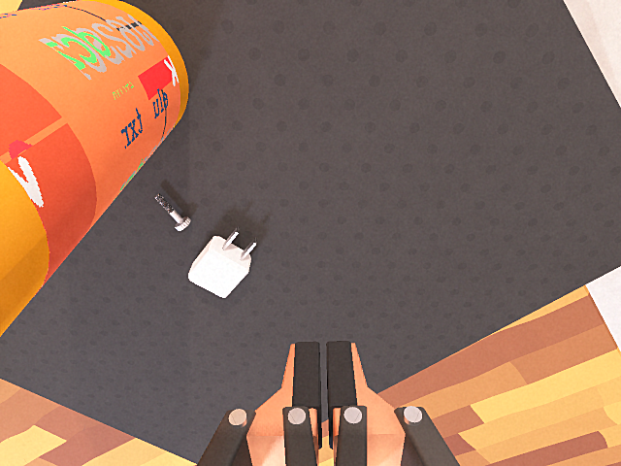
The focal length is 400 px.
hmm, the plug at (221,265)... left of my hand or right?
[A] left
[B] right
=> [A] left
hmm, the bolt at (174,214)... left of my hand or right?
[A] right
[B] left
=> [B] left
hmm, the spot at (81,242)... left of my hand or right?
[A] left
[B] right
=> [A] left
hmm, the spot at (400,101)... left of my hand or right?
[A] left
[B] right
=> [B] right
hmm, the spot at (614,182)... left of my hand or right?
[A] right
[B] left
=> [A] right
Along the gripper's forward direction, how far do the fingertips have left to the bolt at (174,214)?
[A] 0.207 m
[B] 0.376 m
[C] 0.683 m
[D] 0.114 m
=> [D] 0.114 m
